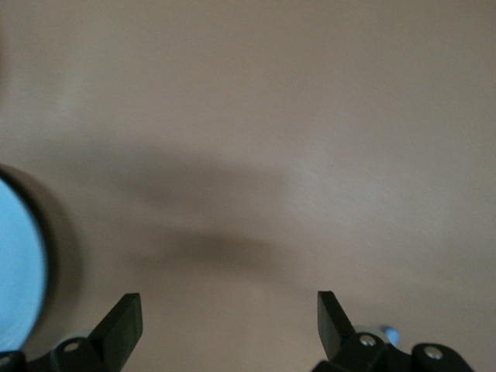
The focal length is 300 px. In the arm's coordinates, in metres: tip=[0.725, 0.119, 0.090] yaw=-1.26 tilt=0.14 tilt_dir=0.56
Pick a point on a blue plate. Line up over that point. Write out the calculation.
Blue plate: pixel (23, 253)
Spot straight below the gripper: (240, 258)
Offset right in the picture: about -0.184 m
Offset up in the picture: about 0.008 m
Picture right, in the arm's axes = (cos(yaw), sin(yaw)) = (cos(-1.26), sin(-1.26)) = (0.306, -0.952)
Picture up, in the arm's axes = (-sin(yaw), cos(yaw)) = (0.952, 0.306)
Move = offset right * picture right + offset up * picture up = -0.184 * (0.306, -0.952) + 0.008 * (0.952, 0.306) = (-0.049, 0.178) m
New position = tip + move = (0.725, 0.119) + (-0.049, 0.178) = (0.676, 0.297) m
Length of the move = sqrt((-0.049)^2 + 0.178^2) = 0.185 m
Lined up before moving (within 0.02 m)? 0.185 >= 0.02, so no
